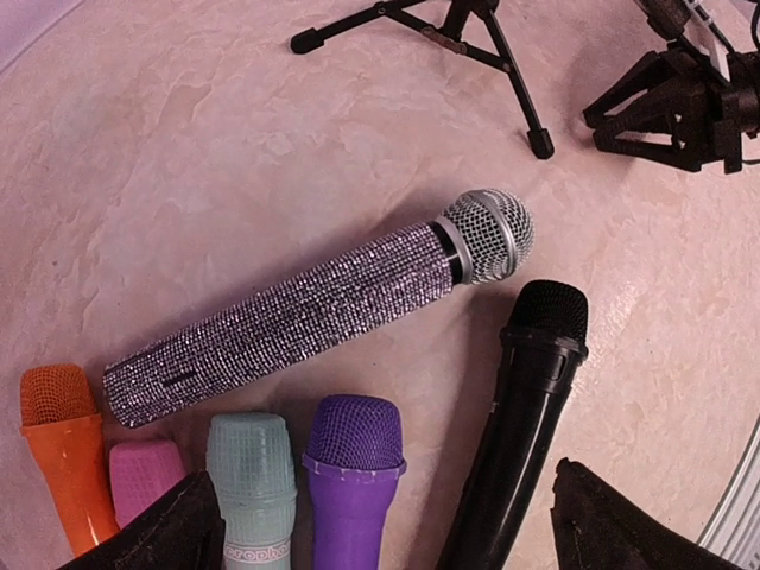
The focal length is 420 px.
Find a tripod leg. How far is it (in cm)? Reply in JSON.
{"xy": [304, 42], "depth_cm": 25.0}
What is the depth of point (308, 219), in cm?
23.7
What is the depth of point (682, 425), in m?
0.243
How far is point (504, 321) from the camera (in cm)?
24.0
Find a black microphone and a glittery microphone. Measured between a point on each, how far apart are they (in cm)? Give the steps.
Black microphone: at (544, 331), depth ≈ 19.4 cm
Glittery microphone: at (479, 242), depth ≈ 19.9 cm
Gap in the image plane ≈ 5.4 cm
Depth gap = 19.9 - 19.4 = 0.5 cm
Total distance = sqrt(gap in the image plane^2 + depth gap^2) = sqrt(5.4^2 + 0.5^2) = 5.4 cm
